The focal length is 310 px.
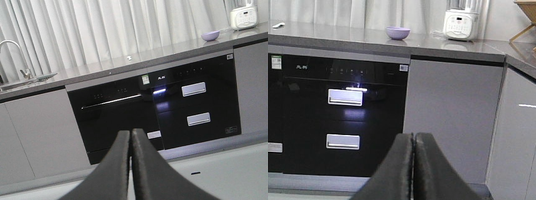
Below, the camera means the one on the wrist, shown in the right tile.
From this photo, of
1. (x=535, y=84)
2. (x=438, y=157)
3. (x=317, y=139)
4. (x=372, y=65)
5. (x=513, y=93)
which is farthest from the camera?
(x=317, y=139)

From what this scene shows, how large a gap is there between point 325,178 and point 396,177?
170.4 cm

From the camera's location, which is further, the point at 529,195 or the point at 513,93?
the point at 513,93

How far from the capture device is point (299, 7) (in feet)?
6.57

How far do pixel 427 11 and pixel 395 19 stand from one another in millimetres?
220

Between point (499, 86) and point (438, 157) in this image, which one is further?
point (499, 86)

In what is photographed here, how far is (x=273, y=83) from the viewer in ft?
4.96

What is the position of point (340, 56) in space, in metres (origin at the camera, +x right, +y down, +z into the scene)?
(-0.292, -0.209, 1.470)

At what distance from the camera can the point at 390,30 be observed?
5.207 feet

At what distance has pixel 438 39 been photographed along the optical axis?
1.82 metres

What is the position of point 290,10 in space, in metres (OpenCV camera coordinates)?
(-0.725, -0.588, 2.032)

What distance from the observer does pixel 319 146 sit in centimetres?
162.9

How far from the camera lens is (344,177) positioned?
169.6cm

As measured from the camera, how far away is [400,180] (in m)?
0.08

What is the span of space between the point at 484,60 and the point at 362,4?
93.2 centimetres

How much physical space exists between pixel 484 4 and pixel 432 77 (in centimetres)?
78.3

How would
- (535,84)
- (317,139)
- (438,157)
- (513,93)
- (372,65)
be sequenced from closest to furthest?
(438,157) → (535,84) → (513,93) → (372,65) → (317,139)

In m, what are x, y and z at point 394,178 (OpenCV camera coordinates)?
(-0.002, 0.021, 0.085)

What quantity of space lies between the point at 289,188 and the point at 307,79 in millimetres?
621

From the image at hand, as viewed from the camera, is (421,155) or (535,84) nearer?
(421,155)

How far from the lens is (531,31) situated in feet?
6.69

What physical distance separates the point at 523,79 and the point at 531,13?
0.74 meters

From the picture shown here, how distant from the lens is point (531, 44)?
77.62 inches
